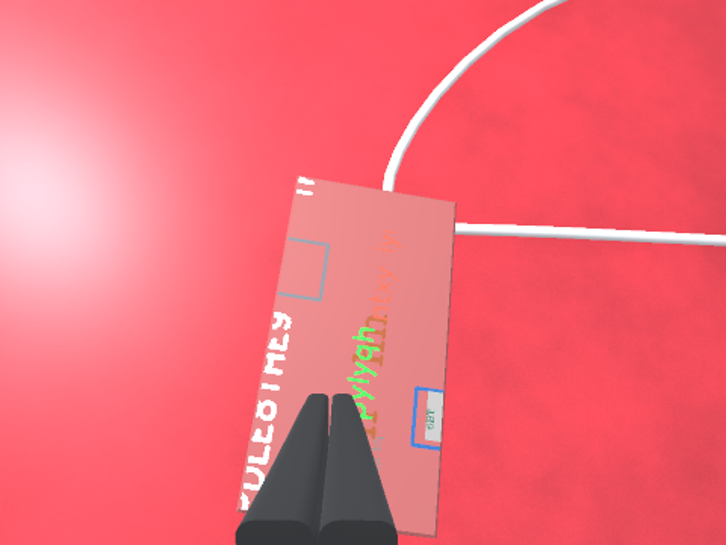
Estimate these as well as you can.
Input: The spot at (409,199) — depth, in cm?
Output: Roughly 21.9cm.
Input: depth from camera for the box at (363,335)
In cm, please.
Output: Roughly 19.7cm.
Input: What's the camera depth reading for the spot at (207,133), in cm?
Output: Roughly 26.7cm.
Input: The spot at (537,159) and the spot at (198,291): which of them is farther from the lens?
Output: The spot at (537,159).
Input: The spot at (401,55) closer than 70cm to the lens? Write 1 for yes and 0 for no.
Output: 1
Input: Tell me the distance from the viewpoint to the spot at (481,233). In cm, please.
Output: Roughly 26.4cm.
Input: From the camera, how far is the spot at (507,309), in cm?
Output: Roughly 25.5cm.
